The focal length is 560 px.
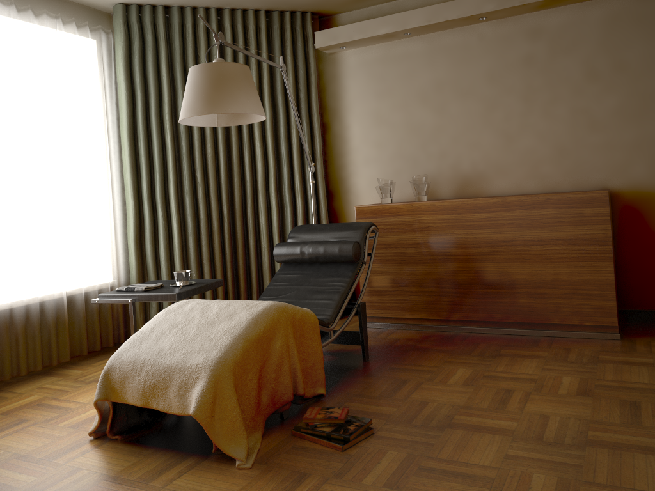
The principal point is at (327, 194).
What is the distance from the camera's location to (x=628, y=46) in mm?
3688

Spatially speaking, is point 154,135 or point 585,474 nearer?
point 585,474

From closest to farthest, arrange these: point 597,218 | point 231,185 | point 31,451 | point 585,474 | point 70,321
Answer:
point 585,474 → point 31,451 → point 597,218 → point 70,321 → point 231,185

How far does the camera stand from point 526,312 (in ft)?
11.8

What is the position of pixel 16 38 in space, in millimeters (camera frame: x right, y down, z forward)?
(-1913, -961, 3480)

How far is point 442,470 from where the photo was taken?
196 centimetres

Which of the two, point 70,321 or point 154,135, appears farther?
point 154,135

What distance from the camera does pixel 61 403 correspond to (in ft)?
9.65

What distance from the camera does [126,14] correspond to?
413 centimetres

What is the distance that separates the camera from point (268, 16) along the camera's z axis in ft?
14.7

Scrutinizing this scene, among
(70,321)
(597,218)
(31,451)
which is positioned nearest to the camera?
(31,451)

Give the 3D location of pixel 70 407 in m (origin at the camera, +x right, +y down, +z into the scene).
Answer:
(-1.31, 1.08, 2.86)

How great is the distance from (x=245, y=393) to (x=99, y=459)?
624 millimetres

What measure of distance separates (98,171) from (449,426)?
114 inches

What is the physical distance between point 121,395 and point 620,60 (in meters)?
3.54

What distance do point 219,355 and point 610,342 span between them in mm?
2382

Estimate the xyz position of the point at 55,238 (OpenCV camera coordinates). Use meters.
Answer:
(-1.75, 0.28, 3.63)

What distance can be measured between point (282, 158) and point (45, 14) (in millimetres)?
1889

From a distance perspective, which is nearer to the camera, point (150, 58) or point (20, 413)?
point (20, 413)

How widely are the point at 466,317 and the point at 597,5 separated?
2260mm

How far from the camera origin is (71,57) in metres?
3.85

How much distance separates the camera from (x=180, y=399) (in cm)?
216

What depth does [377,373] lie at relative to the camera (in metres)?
3.07
